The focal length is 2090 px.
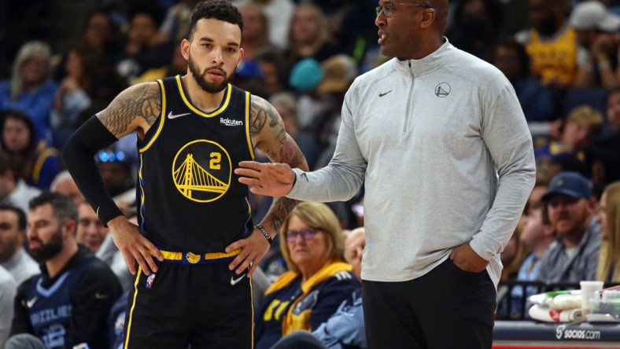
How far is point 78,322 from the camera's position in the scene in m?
13.3

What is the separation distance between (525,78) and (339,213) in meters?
3.32

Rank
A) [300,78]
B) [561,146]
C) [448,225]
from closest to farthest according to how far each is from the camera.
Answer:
[448,225]
[561,146]
[300,78]

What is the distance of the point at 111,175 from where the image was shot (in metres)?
19.3

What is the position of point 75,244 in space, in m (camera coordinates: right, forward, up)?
(-1.55, 13.84, -0.47)

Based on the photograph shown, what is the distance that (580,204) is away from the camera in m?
14.2

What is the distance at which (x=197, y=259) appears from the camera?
8.48m

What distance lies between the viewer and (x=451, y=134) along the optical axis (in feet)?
25.8

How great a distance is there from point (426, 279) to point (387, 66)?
107cm

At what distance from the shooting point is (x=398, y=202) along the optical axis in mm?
7961

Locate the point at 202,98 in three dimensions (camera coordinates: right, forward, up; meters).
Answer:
(-0.45, 8.69, 0.32)

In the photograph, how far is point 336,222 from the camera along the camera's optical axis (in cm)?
1286

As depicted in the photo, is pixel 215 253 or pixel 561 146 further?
pixel 561 146

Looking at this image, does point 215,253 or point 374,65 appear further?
point 374,65

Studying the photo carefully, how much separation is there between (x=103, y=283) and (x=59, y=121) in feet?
32.4

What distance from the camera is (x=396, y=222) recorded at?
7977mm

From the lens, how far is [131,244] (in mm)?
8484

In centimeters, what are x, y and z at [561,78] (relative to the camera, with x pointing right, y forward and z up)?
(240, 2000, 92)

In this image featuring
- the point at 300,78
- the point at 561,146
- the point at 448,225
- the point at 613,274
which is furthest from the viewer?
the point at 300,78

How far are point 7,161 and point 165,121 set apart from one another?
11.2 m

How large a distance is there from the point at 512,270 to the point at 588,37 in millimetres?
4980

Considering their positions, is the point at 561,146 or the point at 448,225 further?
the point at 561,146

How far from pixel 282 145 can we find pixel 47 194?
18.5ft
